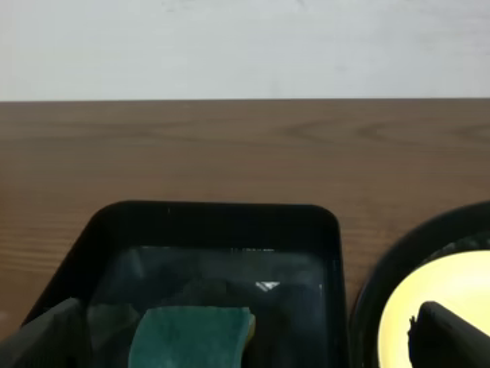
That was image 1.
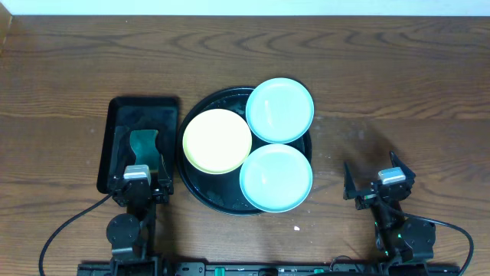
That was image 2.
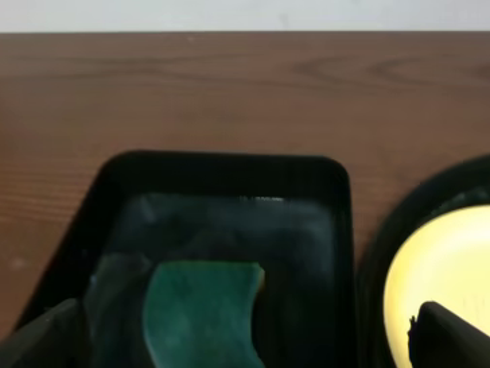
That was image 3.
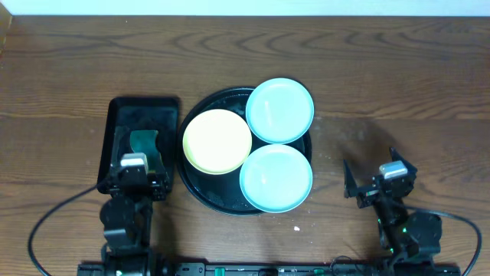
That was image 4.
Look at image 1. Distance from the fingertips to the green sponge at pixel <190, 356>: 166mm.
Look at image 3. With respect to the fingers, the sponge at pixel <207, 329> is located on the left.
